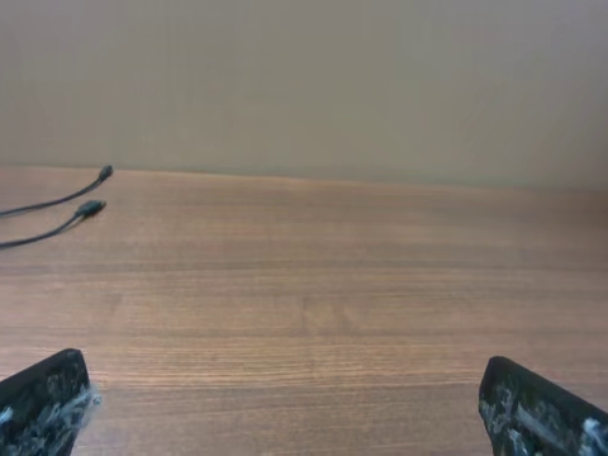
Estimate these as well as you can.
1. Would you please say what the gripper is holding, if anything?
Nothing, as far as can be seen.
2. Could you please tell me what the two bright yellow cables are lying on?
The two cables are dark rather than bright yellow, and they are lying on the brown tabletop.
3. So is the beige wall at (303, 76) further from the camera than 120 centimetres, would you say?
No
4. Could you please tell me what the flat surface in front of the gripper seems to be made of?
It seems to be made of wood, or something with a wood-grain finish.
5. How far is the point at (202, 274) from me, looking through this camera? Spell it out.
Forty centimetres
